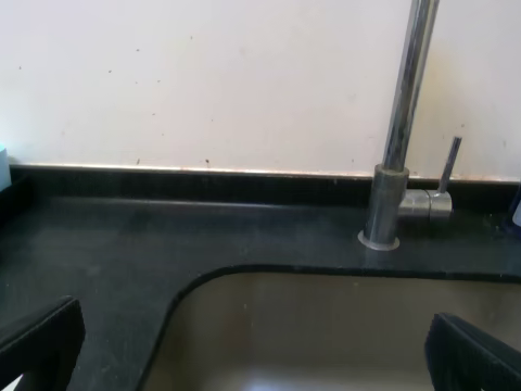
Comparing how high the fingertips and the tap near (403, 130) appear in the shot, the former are lower.
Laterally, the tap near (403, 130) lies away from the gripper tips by 14.8 centimeters to the right.
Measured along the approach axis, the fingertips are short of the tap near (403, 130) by 28.9 centimeters.
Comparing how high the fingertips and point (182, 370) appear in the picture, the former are higher.
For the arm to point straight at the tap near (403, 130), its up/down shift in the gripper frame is 3.5 centimeters down.
